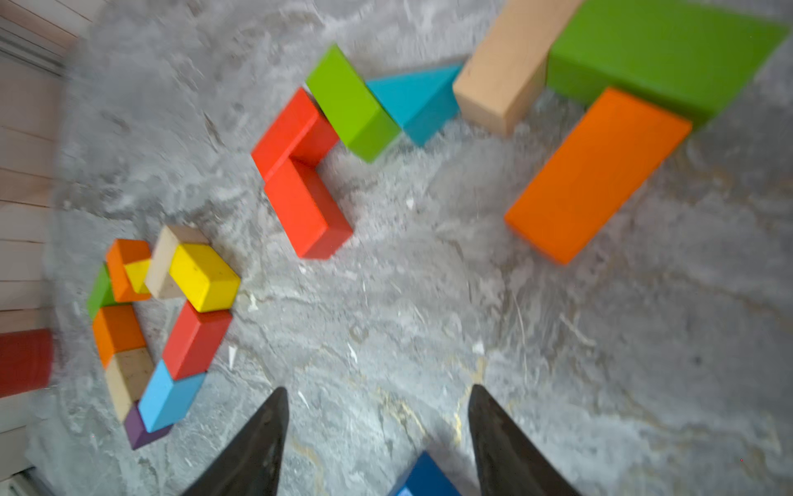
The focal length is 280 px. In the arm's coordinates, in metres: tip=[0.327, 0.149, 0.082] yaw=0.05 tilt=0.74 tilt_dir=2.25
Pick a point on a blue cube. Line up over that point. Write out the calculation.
Blue cube: at (169, 395)
Where the gripper would land: (441, 354)
Offset right in the image ~ -0.227 m
Offset up in the image ~ -0.055 m
Image right, in the arm's axes = (cos(yaw), sin(yaw)) = (cos(0.05), sin(0.05)) = (0.999, 0.050)
Image up, in the arm's axes = (-sin(yaw), cos(yaw)) = (-0.050, 0.999)
Move = offset right * image right + offset up * image up = -0.227 * (0.999, 0.050) + (-0.055) * (-0.050, 0.999) = (-0.224, -0.066) m
Goal = tip + move = (0.327, 0.149) + (-0.224, -0.066) = (0.103, 0.083) m
Distance to move = sqrt((-0.224)**2 + (-0.066)**2) = 0.234 m
Lined up to begin with (within 0.02 m)? 0.234 >= 0.02, so no
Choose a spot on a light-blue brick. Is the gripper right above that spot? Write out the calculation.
Light-blue brick: at (416, 98)
Where the gripper would land: (441, 354)
Offset right in the image ~ -0.002 m
Offset up in the image ~ 0.126 m
Image right, in the arm's axes = (cos(yaw), sin(yaw)) = (cos(0.05), sin(0.05)) = (0.999, 0.050)
Image up, in the arm's axes = (-sin(yaw), cos(yaw)) = (-0.050, 0.999)
Move = offset right * image right + offset up * image up = -0.002 * (0.999, 0.050) + 0.126 * (-0.050, 0.999) = (-0.008, 0.126) m
Goal = tip + move = (0.327, 0.149) + (-0.008, 0.126) = (0.319, 0.275) m
Distance to move = sqrt((-0.008)**2 + 0.126**2) = 0.126 m
Lined up (within 0.02 m)? 0.126 >= 0.02, so no
